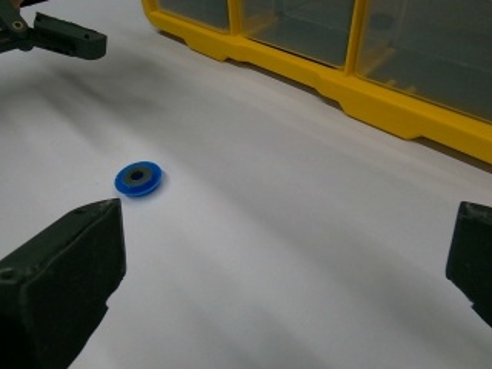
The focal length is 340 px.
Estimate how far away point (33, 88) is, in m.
0.315
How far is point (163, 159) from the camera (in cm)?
23.2
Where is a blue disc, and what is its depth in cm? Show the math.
Position in the image: (137, 180)
Edges: (116, 179), (160, 179)
Size in pixels = 160 − 116 = 44 px
Physical size ≈ 2.8 cm
Depth = focal length × physical size ÷ size in pixels = 340 × 2.8 ÷ 44 = 21.6 cm
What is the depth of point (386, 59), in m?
0.225
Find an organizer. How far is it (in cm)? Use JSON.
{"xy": [449, 71], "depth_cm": 20.2}
